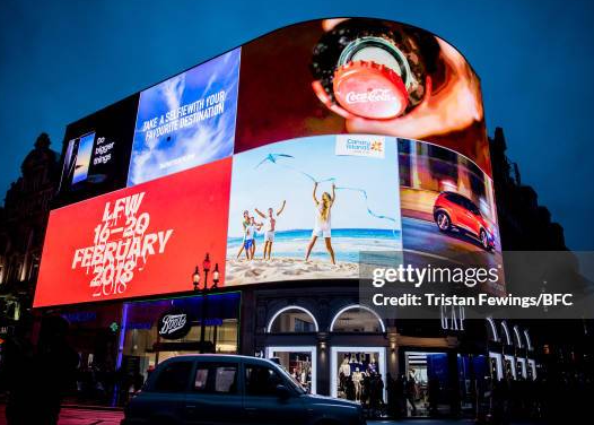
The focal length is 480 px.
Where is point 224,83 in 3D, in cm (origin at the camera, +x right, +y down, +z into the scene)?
(-451, -800, 2972)

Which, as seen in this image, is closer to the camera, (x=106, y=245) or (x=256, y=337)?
(x=256, y=337)

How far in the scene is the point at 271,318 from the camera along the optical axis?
24.8 metres

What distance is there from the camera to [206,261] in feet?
65.7

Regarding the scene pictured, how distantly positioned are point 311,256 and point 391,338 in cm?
548

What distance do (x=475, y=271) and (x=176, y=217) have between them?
17190 mm

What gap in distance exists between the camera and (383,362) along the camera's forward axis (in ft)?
75.9

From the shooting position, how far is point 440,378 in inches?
986

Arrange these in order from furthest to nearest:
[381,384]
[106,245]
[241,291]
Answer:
1. [106,245]
2. [241,291]
3. [381,384]

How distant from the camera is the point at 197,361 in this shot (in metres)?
8.64

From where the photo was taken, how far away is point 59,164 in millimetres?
42360

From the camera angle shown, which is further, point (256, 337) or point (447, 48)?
point (447, 48)

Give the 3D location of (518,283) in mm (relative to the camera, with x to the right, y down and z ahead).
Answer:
(17510, 5558, 38246)

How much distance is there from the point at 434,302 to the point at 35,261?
3316 centimetres

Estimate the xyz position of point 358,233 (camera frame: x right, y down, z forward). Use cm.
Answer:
(293, 99, 2306)

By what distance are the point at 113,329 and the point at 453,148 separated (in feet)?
72.7

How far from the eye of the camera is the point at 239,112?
2795 centimetres

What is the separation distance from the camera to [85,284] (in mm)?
32509

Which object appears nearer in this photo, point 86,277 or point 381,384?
point 381,384

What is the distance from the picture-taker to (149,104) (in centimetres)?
3410

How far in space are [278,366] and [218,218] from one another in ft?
60.4

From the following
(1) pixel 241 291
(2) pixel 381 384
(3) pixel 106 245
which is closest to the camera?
(2) pixel 381 384

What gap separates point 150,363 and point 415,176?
20072mm
